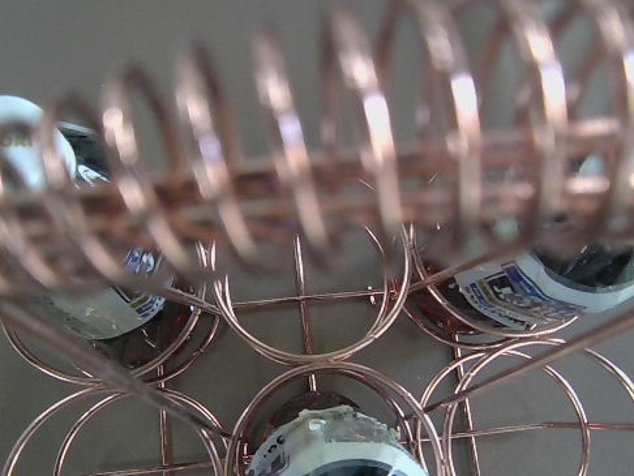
Checking: how far is the point at (266, 278) from the point at (266, 351) in centimetres? Answer in JSON.
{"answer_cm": 7.2}
From where this photo was taken, how far away is the point at (399, 181) in centimetres? Answer in JSON.
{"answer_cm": 11.7}
Find how much deeper the point at (406, 103) is than the point at (266, 351) in this image. I need it in centimetres. Answer in JSON.
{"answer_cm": 10.0}
